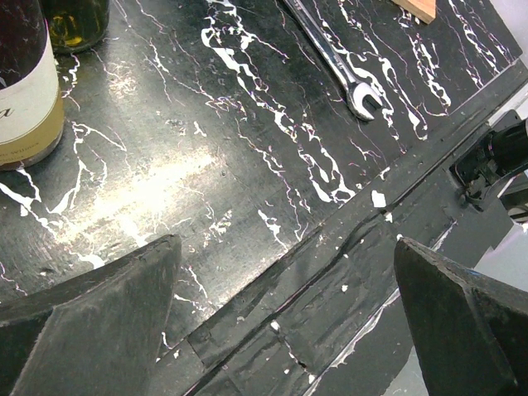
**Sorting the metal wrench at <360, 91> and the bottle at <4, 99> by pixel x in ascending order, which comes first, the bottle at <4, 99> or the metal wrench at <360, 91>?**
the bottle

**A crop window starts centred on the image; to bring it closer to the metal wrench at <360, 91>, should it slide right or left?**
right

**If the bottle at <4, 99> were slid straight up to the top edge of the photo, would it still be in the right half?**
no

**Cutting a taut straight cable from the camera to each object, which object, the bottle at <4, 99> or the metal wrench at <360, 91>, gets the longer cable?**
the metal wrench

